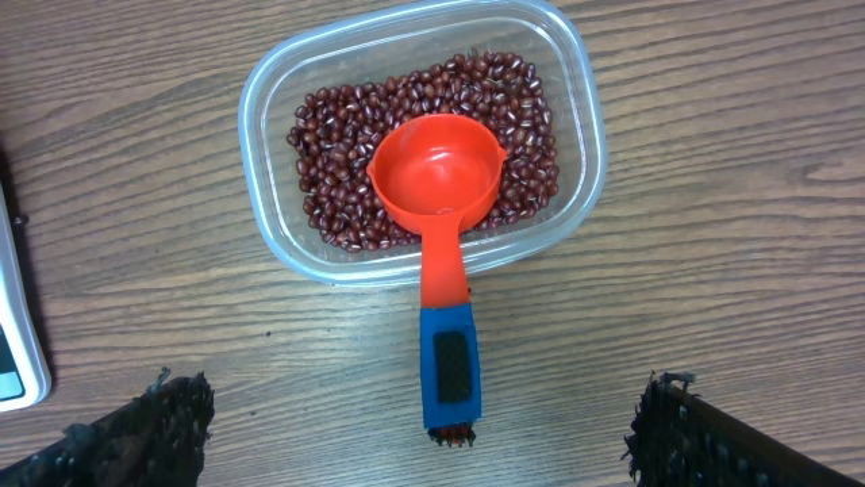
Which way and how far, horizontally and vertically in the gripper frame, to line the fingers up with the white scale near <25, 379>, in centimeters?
Move the gripper 24.5 cm to the left and 11.4 cm down.
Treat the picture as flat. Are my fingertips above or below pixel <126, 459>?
The fingertips appear above pixel <126, 459> in the picture.
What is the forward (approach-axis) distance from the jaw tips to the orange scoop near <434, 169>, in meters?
It's 0.160 m.
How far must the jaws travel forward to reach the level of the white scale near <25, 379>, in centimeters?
It's 13.1 cm.
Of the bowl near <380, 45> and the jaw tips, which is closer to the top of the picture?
The bowl near <380, 45> is closer to the top edge than the jaw tips.
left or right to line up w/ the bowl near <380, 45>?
From what I can see, left.
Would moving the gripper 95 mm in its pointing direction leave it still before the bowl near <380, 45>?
yep
